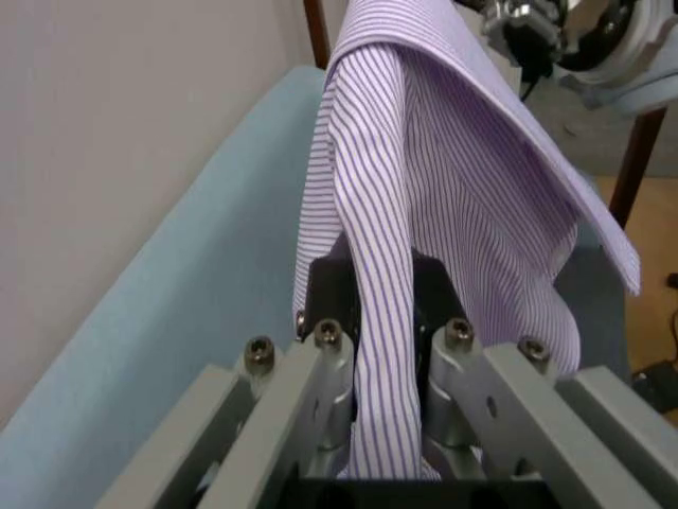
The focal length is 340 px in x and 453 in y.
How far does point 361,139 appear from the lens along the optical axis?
0.401 ft

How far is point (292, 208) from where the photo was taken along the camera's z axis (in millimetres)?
768

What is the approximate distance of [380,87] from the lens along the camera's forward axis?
0.429ft

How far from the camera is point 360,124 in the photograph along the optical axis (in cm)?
12.4

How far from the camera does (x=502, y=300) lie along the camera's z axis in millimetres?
184

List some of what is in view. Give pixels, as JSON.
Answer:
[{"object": "cloth", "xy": [456, 159]}]
